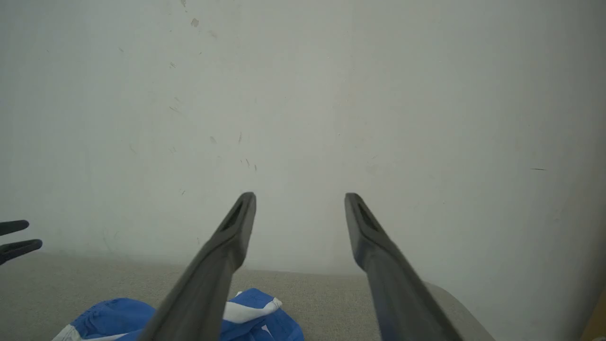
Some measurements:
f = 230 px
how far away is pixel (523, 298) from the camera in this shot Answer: 55.9cm
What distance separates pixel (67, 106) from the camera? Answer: 52.0cm
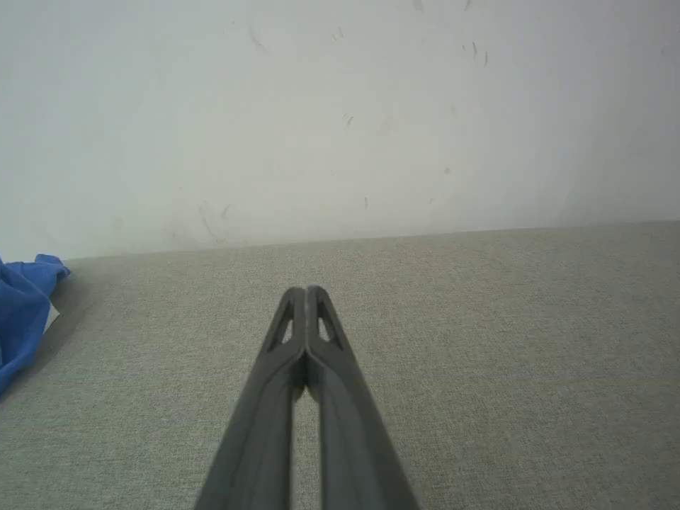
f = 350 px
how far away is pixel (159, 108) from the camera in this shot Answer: 43.2cm
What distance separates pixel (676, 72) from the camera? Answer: 48.8cm
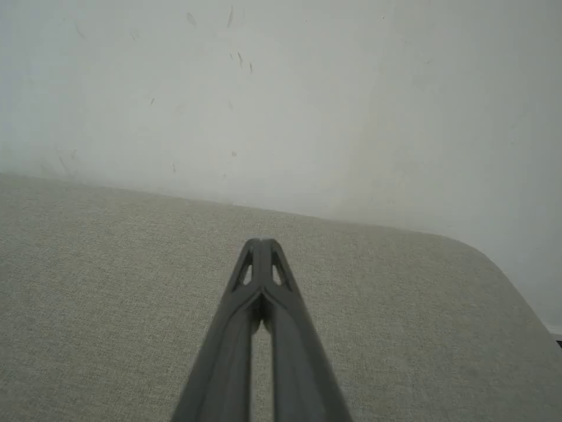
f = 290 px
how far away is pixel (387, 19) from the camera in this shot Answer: 41.0cm
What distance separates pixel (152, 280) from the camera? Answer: 29.8cm
